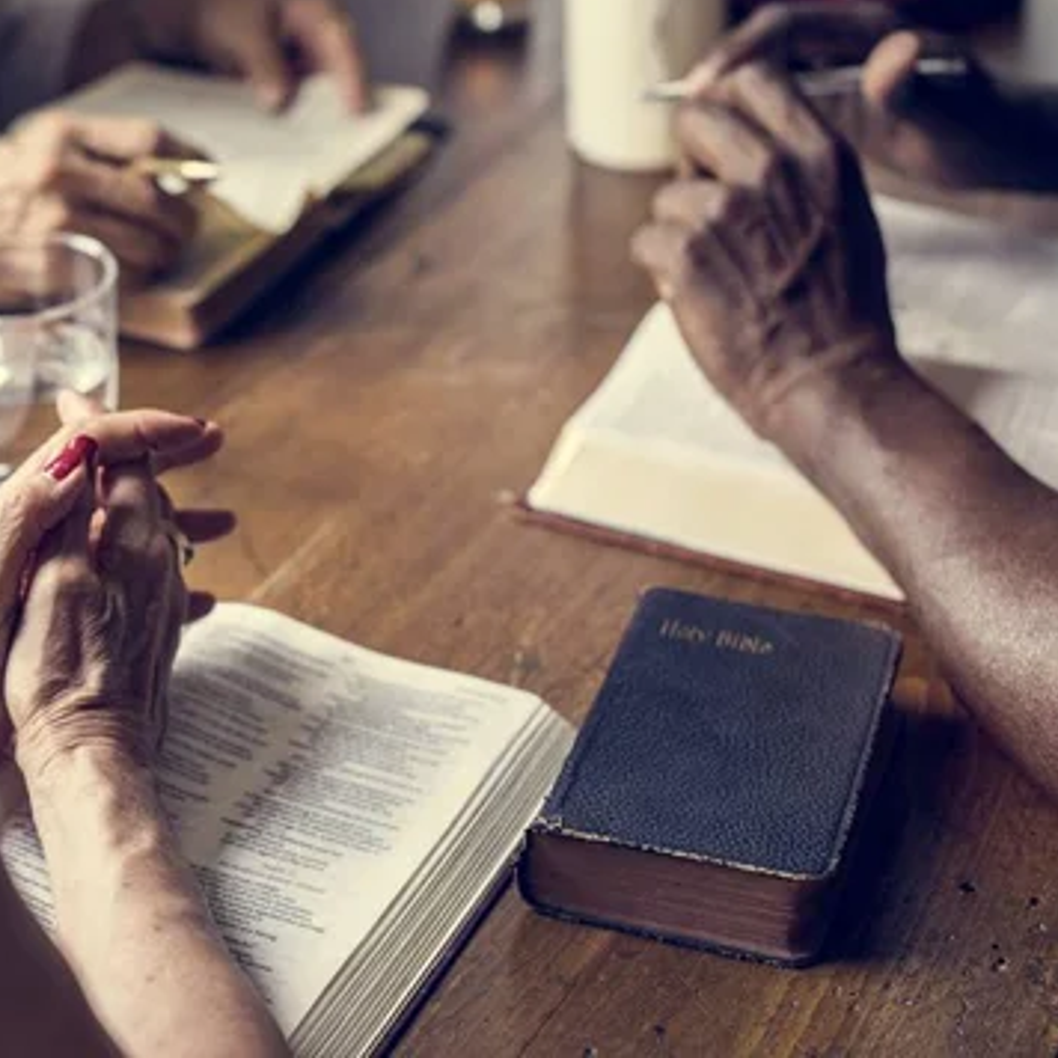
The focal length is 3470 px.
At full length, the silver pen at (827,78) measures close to fourteen centimetres.
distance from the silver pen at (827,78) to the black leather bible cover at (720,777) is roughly forty-four centimetres
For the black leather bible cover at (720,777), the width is ten centimetres.
